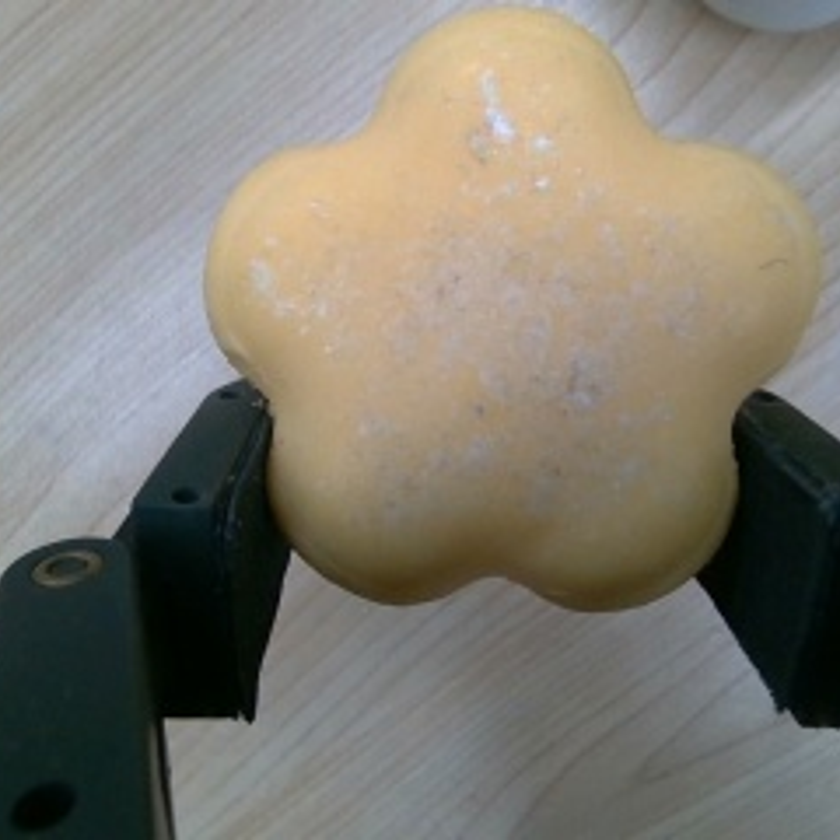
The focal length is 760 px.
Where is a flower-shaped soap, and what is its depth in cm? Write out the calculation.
Location: (516, 278)
Endpoints: (267, 162), (729, 508)
Size in pixels = √((729 − 267)² + (508 − 162)²) = 577 px
Physical size ≈ 6.3 cm
Distance = focal length × physical size / size in pixels = 760 × 6.3 / 577 = 8.3 cm
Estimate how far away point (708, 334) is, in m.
0.077
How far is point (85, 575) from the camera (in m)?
0.069
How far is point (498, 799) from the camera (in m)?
0.169
